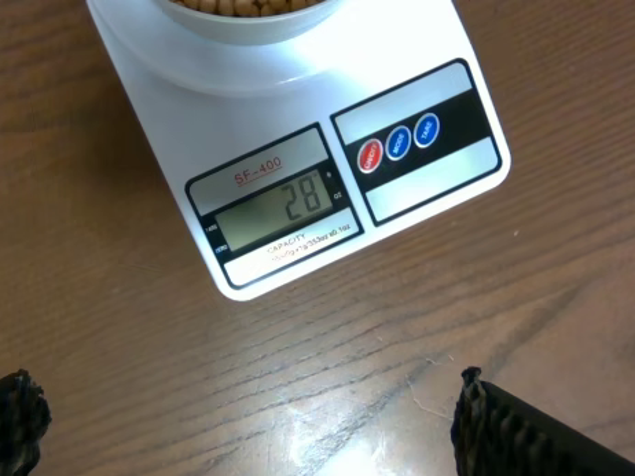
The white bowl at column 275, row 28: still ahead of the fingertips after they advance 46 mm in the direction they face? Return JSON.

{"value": true}

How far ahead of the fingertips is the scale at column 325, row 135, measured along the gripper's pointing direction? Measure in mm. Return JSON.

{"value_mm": 135}

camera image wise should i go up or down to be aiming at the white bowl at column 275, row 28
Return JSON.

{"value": "up"}

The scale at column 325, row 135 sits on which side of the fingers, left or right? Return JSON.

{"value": "right"}

